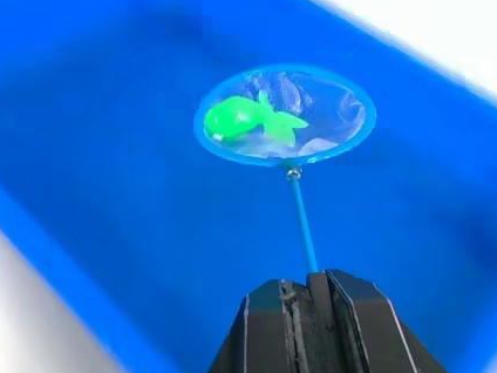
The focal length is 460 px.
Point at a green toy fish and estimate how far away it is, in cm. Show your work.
Position in the image: (237, 115)
Endpoints: (207, 114), (305, 120)
Apparent span = sqrt((305 - 207)**2 + (120 - 114)**2) = 98 px
Physical span ~ 4.6 cm
Distance from the camera = focal length * physical span / apparent span = 460 * 4.6 / 98 = 21.6 cm
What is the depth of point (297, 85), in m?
0.225
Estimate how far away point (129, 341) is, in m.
0.152
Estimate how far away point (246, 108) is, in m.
0.214
